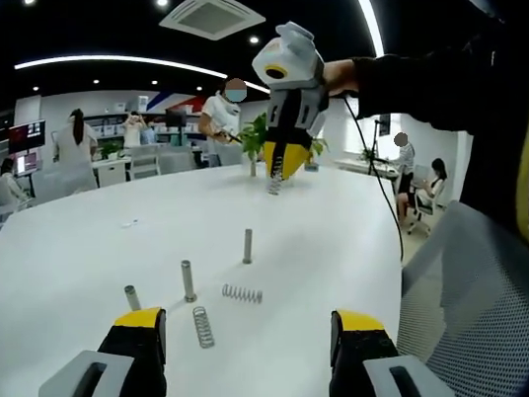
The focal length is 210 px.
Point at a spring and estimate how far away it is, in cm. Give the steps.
Pixel: (232, 291)
Opposite edges: (222, 289), (262, 297)
Span in pixels = sqrt((262 - 222)^2 + (297 - 289)^2) = 41 px
True span ≈ 5.5 cm
Distance from the camera = focal length * true span / span in pixels = 210 * 5.5 / 41 = 28.2 cm
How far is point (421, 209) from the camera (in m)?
2.301
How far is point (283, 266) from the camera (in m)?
0.340
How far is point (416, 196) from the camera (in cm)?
234.1
